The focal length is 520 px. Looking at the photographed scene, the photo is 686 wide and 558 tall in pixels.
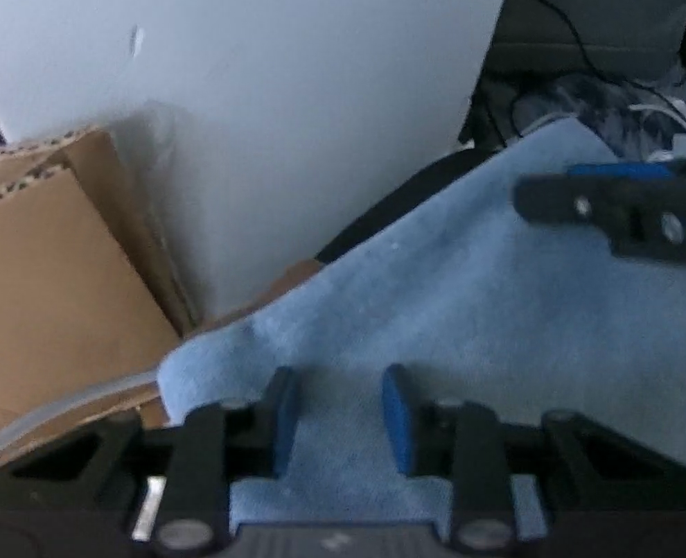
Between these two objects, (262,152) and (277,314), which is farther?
(262,152)

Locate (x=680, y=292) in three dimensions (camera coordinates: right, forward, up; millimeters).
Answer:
(134, 171, -7)

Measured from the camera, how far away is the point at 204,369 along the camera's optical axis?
0.138 m

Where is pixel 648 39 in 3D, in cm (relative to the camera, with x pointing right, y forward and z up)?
(40.2, 52.8, 30.9)

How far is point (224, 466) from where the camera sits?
3.07 inches

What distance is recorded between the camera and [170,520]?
0.063 metres

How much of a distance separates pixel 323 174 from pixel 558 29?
1.301ft

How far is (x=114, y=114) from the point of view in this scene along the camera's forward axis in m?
0.186

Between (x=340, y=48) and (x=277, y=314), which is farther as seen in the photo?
(x=340, y=48)

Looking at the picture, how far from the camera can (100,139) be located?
0.552 feet

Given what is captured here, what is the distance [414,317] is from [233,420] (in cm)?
7.7

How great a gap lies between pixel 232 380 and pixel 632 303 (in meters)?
0.145

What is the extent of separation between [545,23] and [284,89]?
41.0cm

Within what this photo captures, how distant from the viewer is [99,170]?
0.573ft

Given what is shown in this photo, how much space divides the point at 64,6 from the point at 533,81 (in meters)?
0.519

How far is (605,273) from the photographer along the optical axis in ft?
0.578

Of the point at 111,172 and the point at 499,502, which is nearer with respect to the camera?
the point at 499,502

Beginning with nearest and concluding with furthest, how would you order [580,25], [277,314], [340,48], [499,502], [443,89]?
[499,502], [277,314], [340,48], [443,89], [580,25]

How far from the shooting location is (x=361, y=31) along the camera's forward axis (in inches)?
8.64

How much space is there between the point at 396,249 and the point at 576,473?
0.349 feet

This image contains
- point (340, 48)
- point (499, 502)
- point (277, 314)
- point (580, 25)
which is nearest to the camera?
point (499, 502)

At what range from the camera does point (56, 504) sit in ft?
0.200

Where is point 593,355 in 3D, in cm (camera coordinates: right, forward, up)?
(8.8, 16.3, -2.7)
